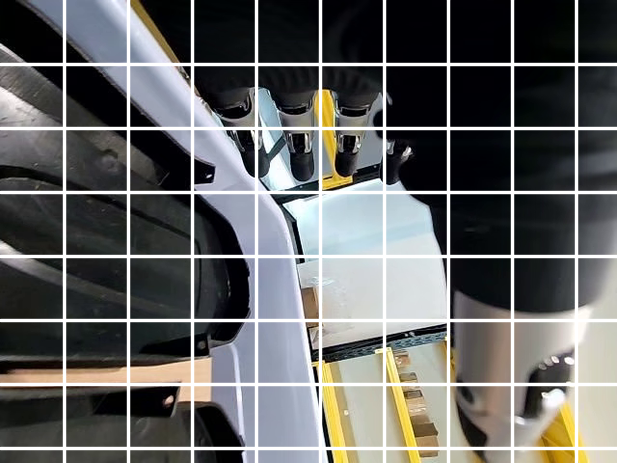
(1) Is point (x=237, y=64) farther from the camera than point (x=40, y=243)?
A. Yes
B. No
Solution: B.
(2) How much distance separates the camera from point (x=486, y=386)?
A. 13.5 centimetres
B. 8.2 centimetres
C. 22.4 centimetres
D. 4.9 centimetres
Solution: B.
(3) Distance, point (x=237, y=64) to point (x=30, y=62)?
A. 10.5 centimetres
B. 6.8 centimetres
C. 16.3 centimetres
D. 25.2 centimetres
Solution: C.
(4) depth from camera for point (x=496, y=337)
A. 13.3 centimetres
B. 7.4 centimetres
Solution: B.
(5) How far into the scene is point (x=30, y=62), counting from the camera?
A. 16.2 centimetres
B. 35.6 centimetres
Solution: A.
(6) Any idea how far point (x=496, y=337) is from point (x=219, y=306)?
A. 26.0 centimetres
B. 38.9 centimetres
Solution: A.
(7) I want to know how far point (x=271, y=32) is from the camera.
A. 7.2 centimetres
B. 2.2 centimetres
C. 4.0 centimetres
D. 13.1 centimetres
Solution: A.
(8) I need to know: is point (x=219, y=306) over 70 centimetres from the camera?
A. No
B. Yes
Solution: A.
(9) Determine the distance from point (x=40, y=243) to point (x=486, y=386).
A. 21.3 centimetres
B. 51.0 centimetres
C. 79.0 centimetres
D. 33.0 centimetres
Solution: A.
